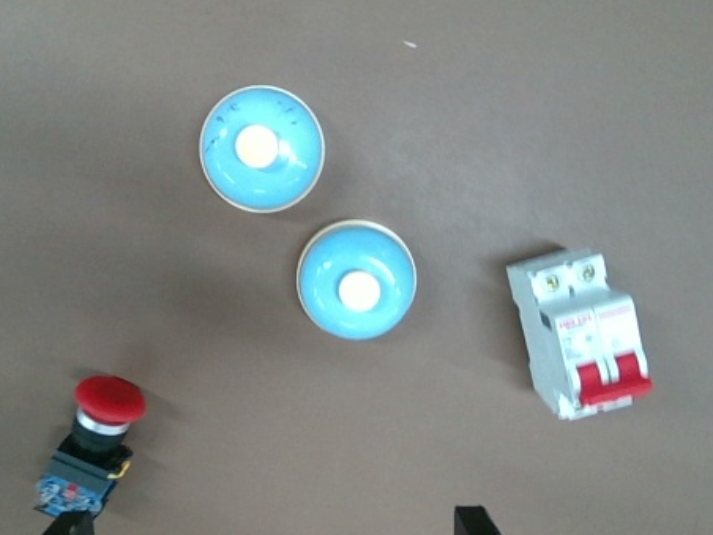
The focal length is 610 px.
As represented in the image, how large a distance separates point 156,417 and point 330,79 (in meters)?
0.209

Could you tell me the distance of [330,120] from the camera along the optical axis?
0.321 meters

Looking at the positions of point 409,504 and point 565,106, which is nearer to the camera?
point 565,106

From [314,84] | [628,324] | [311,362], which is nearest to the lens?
[628,324]

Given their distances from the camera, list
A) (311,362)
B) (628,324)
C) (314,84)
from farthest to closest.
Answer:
(311,362), (314,84), (628,324)

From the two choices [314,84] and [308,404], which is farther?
[308,404]

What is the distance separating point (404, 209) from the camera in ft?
1.080

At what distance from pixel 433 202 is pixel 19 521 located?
306mm

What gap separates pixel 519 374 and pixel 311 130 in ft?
0.575

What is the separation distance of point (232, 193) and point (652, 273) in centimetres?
22.7

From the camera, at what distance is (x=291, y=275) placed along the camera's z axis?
0.332m

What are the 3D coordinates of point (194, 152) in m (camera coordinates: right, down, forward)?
(-0.086, -0.061, 0.320)

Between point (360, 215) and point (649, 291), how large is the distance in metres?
0.162

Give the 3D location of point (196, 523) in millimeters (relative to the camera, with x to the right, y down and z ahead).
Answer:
(-95, 152, 349)

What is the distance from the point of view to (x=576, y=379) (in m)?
0.276

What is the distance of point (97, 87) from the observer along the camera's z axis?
313 mm

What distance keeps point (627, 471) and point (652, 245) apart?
0.130 metres

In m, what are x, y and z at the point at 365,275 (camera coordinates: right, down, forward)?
(0.004, 0.004, 0.293)

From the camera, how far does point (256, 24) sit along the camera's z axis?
313mm

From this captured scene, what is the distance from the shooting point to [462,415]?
1.137 ft

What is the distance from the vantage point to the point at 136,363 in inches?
13.17

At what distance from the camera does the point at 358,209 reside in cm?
32.8

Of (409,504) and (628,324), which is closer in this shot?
(628,324)
